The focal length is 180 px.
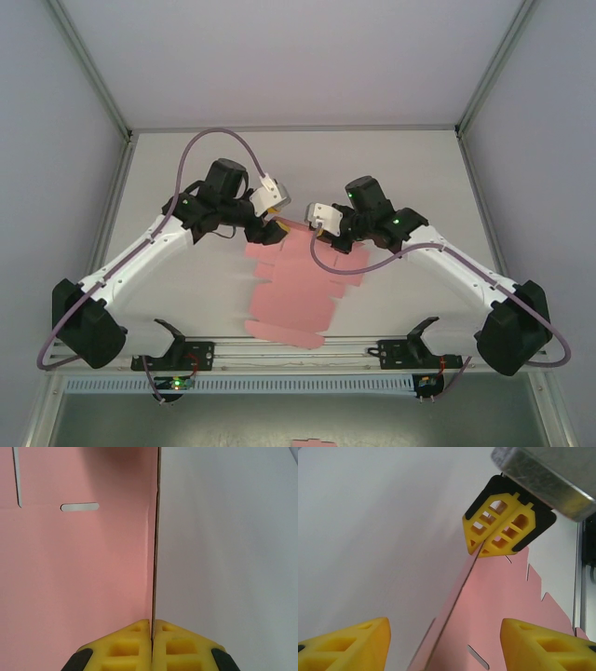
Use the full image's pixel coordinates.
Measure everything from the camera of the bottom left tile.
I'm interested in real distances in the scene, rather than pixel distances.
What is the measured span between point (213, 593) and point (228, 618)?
0.04 m

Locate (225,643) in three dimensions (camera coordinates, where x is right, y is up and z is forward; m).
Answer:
(0.112, -0.126, 0.269)

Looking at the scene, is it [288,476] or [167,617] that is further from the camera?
[288,476]

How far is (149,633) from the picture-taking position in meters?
0.08

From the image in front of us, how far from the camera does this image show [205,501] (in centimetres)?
34.4

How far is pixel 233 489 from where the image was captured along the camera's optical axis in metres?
0.37

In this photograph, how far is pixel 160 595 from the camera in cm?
26.9

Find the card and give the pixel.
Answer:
(79, 564)

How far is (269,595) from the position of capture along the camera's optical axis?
31.0cm

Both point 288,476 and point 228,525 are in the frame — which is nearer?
point 228,525

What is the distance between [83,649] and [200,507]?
1.058ft

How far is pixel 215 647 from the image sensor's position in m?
0.07

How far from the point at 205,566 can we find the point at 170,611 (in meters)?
0.10

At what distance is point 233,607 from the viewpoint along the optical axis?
0.949ft

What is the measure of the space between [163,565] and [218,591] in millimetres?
99

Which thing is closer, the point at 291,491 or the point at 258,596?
the point at 258,596

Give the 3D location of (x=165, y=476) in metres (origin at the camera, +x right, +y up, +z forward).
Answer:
(0.030, 0.155, 0.341)

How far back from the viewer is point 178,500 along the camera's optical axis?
33.0cm
